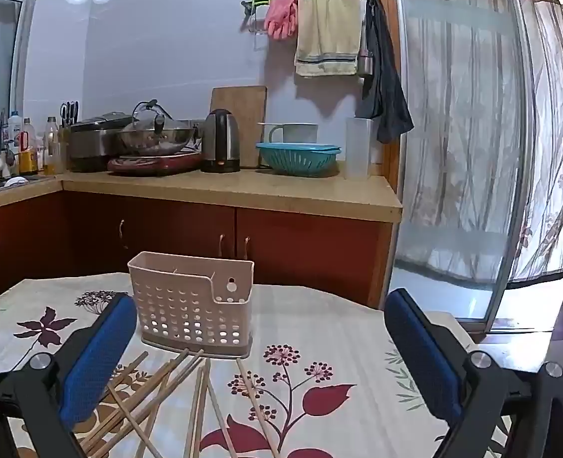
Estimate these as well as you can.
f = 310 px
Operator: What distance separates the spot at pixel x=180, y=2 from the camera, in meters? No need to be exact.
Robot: Its depth is about 1.17 meters.
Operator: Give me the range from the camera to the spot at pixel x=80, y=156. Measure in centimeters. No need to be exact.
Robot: Depth: 105 centimeters.
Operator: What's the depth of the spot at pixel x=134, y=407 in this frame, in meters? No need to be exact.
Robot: 0.32 meters or so.
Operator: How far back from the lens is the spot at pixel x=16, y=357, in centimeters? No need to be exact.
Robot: The camera is 33 centimeters from the spot at pixel x=16, y=357.
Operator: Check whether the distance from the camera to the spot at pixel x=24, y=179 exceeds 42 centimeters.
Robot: yes
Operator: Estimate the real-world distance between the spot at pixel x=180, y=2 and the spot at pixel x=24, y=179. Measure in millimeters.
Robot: It comes to 1130 millimeters.
